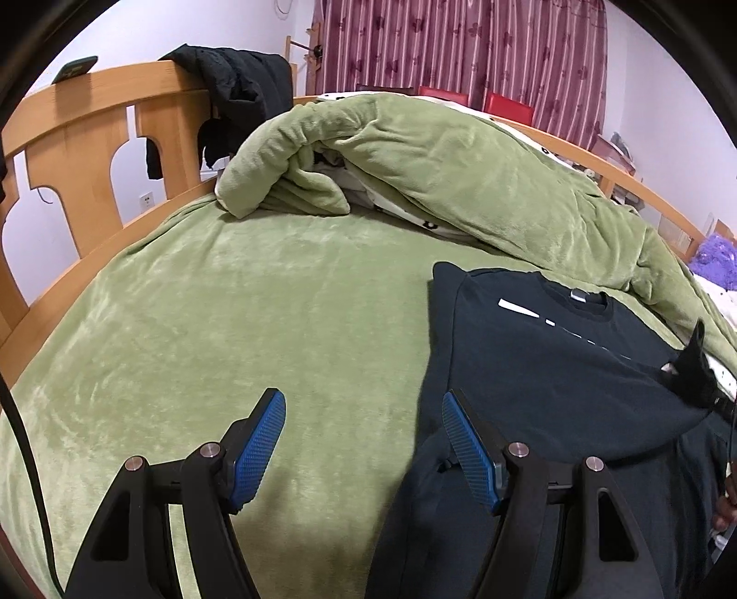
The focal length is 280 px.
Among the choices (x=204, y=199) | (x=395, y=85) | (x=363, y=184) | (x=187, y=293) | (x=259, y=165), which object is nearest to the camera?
(x=187, y=293)

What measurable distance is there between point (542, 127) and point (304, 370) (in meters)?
2.387

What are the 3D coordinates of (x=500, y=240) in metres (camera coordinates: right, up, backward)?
(0.239, 0.139, -0.440)

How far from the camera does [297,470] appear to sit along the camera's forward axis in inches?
7.27

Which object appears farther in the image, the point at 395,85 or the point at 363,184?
the point at 395,85

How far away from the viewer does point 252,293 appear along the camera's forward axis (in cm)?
33.4

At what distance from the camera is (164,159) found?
418 mm

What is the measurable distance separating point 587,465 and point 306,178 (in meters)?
0.537

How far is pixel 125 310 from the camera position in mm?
292

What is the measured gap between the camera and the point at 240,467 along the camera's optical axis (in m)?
0.069

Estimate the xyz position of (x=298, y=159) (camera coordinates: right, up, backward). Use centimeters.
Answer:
(-11.9, 29.2, -44.5)

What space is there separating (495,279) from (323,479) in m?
0.342

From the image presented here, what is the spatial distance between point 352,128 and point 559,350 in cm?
46.4

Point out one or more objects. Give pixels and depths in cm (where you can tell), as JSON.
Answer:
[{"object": "bunched green blanket", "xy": [415, 151], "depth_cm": 41.9}, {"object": "wooden headboard", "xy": [92, 120]}, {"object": "black jacket", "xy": [239, 86]}]

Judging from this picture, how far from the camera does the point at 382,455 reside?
0.200m

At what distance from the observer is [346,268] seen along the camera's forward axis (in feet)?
1.249

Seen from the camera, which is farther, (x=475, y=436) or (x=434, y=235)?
(x=434, y=235)

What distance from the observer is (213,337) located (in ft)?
0.905
